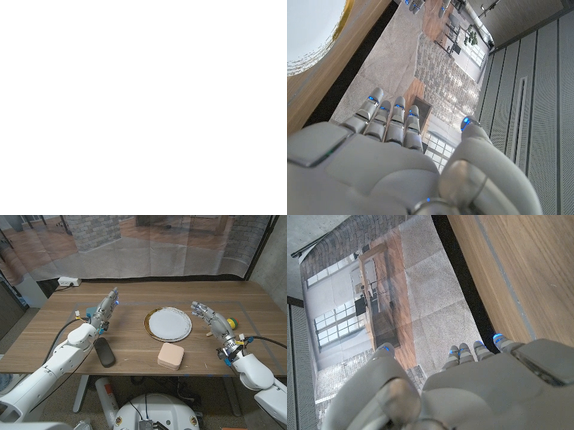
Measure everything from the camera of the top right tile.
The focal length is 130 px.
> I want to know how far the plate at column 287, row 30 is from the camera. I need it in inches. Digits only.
7.7
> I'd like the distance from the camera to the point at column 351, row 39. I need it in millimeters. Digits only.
495
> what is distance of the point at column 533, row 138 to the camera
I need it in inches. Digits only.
52.1
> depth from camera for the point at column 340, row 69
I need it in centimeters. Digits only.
56.2
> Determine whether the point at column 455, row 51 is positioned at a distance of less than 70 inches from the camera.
yes
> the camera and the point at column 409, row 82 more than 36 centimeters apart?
yes
